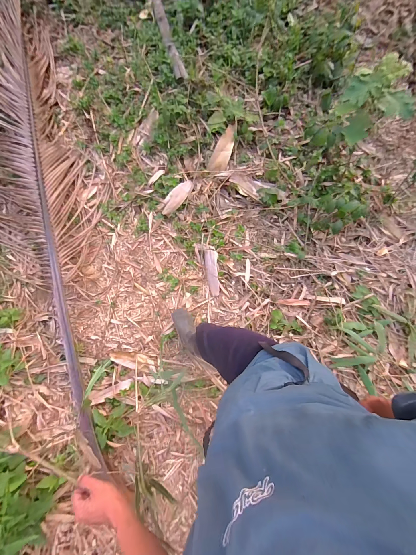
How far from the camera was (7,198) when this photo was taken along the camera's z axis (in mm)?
1627

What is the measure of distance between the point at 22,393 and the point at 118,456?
64.9cm

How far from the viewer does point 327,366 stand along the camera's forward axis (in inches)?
54.44

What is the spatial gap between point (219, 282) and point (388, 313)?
3.342ft

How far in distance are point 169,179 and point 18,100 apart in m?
1.228

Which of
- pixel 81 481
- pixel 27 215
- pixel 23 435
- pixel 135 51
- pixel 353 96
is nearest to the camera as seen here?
pixel 81 481

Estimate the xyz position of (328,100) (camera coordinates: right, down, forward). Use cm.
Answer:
(88.2, -130.4, 174.7)

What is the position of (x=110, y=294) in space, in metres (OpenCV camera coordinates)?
(-0.597, 0.101, 1.449)

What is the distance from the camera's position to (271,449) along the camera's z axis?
0.799 feet

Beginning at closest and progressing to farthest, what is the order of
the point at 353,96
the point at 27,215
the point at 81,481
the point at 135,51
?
the point at 81,481
the point at 353,96
the point at 27,215
the point at 135,51

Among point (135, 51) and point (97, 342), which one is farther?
point (135, 51)

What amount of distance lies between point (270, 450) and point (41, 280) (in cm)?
161.4

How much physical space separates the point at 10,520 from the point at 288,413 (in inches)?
51.93

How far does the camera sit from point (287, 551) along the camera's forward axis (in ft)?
0.533

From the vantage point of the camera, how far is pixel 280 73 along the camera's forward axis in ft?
5.718

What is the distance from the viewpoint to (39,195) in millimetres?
1491

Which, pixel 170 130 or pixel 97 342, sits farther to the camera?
pixel 170 130

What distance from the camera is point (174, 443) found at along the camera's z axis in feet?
4.195

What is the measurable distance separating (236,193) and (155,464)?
5.442 feet

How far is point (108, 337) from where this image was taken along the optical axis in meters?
1.387

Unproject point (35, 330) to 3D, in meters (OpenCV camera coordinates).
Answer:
(-1.049, 0.323, 1.445)

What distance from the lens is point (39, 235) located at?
153.7 cm
